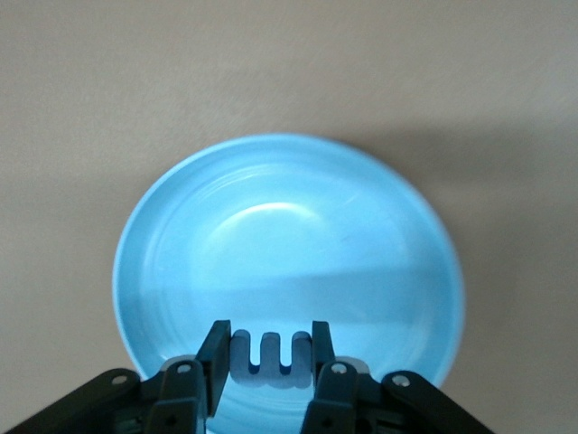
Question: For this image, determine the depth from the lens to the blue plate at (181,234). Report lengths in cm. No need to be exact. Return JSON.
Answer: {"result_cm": 21}

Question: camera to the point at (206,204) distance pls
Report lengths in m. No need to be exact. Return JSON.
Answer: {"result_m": 0.21}

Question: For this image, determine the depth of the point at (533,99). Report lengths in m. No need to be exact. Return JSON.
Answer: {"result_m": 0.18}

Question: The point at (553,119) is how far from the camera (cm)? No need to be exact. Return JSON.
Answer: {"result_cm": 18}

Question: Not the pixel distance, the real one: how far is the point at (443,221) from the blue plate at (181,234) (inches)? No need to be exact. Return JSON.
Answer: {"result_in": 6}

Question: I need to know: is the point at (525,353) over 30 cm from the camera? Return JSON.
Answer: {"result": false}

